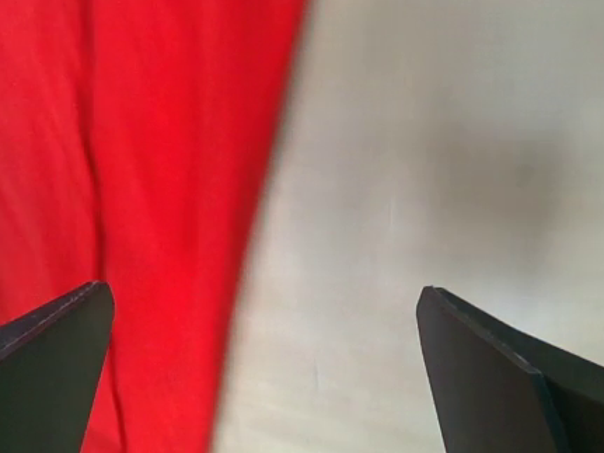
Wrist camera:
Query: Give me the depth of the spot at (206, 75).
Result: 22.9 centimetres.
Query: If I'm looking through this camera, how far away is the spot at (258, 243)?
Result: 24.4 centimetres.
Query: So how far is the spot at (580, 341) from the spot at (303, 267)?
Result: 10.8 centimetres.
